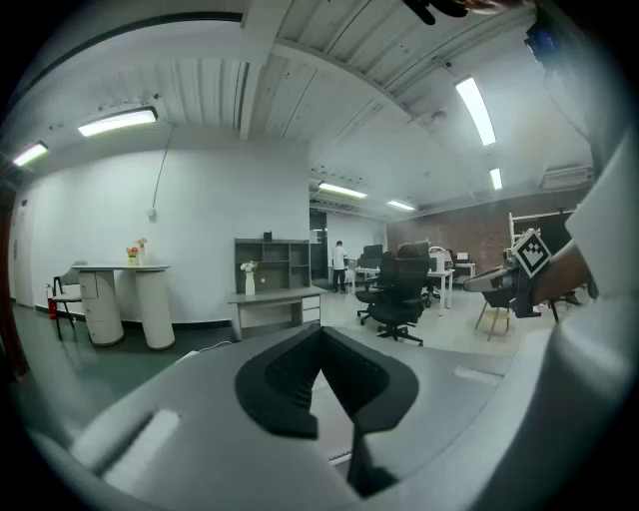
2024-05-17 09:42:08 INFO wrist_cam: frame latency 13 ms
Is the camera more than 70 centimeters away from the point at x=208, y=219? yes
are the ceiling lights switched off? No, the ceiling lights are on.
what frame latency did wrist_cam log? 13 ms
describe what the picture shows A fisheye view of a white-walled office with a black gripper in front, desks, office chairs, a grey shelved desk with a vase, and a person standing in the background.
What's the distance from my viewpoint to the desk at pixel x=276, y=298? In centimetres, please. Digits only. 137
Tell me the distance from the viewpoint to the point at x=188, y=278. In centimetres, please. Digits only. 135
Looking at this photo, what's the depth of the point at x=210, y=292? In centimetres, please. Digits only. 146
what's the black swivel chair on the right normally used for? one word Sitting
